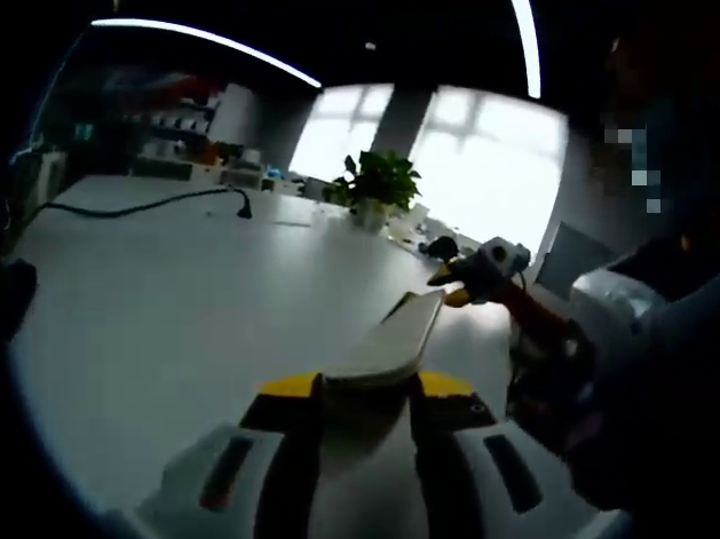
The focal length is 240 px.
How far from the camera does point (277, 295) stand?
25.9 centimetres

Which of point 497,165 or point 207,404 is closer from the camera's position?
point 207,404

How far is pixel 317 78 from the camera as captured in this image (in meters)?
3.362

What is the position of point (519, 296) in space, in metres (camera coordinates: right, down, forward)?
(0.300, 0.052, 0.380)

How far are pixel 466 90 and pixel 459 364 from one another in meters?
3.347

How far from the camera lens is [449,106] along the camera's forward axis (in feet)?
7.846

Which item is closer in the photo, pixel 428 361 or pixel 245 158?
pixel 428 361

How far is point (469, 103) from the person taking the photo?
222.1 cm

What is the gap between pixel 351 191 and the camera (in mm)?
1060

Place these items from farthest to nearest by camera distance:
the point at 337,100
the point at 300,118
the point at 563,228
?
the point at 300,118 → the point at 337,100 → the point at 563,228

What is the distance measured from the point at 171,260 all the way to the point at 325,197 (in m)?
0.931

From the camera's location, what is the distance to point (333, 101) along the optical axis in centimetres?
351.7

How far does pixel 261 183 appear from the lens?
2872 millimetres

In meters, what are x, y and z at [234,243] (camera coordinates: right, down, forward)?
(-0.209, -0.043, 0.358)

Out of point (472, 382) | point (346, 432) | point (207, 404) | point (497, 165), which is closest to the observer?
point (207, 404)

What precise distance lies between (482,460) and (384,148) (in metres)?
3.402

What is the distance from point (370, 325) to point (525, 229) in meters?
2.434

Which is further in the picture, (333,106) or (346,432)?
(333,106)

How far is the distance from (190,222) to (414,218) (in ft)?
4.781

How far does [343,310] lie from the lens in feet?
0.932

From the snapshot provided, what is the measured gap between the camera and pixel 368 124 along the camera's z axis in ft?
10.197

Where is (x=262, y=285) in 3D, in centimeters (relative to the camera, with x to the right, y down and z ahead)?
(-11.6, 1.9, 26.9)

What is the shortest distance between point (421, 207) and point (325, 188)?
78.4 cm
